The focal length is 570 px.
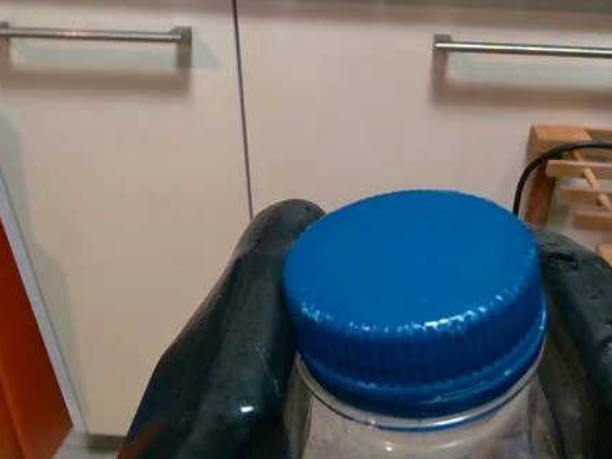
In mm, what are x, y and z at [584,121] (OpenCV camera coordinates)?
(270, -104, 514)

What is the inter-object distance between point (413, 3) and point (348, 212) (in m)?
0.457

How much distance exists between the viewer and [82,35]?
533mm

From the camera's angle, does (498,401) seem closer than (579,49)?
Yes

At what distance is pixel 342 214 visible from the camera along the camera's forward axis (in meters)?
0.080

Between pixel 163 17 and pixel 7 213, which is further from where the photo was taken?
pixel 7 213

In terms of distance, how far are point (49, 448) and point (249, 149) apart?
65.5 centimetres

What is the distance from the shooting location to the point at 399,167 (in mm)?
570

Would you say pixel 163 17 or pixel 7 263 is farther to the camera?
pixel 7 263

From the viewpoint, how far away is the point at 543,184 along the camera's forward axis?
0.526m

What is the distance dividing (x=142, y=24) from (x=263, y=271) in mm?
526

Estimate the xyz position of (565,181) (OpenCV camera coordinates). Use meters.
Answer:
(0.241, -0.044, 0.499)

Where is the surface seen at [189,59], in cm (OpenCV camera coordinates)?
(-11.3, -16.6, 54.7)

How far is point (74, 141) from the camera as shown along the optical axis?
61.9 cm

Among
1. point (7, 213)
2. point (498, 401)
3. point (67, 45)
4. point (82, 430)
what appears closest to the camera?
point (498, 401)

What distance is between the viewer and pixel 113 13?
21.05 inches

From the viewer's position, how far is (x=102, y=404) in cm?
86.3

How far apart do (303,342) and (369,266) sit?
0.47 inches

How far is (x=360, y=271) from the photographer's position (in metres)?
0.068

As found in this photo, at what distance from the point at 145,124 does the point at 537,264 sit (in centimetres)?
57.4

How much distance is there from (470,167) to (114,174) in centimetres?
38.5

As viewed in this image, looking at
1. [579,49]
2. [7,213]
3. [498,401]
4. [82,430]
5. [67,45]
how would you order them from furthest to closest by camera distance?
[82,430] → [7,213] → [67,45] → [579,49] → [498,401]

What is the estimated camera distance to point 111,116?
0.595 m
